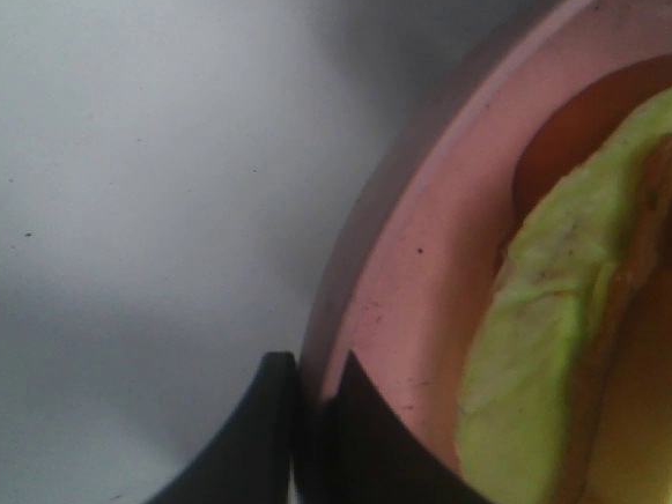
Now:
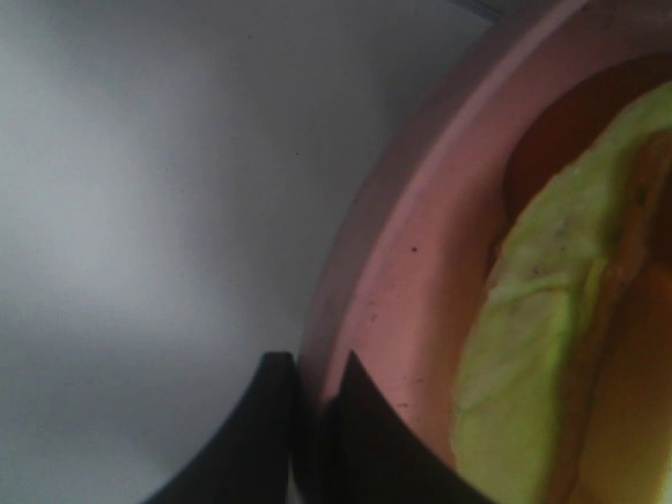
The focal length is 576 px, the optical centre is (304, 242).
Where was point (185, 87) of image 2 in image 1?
[426, 68]
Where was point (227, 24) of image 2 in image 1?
[461, 17]
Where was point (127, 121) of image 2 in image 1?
[386, 96]
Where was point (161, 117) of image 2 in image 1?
[407, 92]
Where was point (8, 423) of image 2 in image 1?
[284, 328]
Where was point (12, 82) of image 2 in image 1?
[319, 67]
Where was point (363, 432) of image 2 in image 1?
on the gripper
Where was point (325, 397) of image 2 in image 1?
on the gripper
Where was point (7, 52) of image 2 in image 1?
[319, 43]
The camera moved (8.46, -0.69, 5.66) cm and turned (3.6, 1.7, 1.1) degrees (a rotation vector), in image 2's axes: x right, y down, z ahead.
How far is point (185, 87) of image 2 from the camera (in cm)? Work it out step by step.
In image 1: (426, 68)
Lens distortion: small
With the camera's turn undone = (426, 68) rotated by (-3.6, -1.7, -1.1) degrees = (403, 106)
Parallax in x = 403 - 185 = 218 px
Pixels from centre = 403 - 304 = 99 px
Depth = (focal length · move right - pixels from centre · move ahead) / parallax = (576 · 8.46 - 99 · 5.66) / 218 = (4872.96 - 560.34) / 218 = 4312.62 / 218 = 19.8 cm
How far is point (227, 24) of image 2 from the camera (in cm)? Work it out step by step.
In image 1: (461, 17)
Lens distortion: small
With the camera's turn undone = (461, 17) rotated by (-3.6, -1.7, -1.1) degrees = (436, 57)
Parallax in x = 436 - 227 = 209 px
Pixels from centre = 436 - 304 = 132 px
Depth = (focal length · move right - pixels from centre · move ahead) / parallax = (576 · 8.46 - 132 · 5.66) / 209 = (4872.96 - 747.12) / 209 = 4125.84 / 209 = 19.7 cm
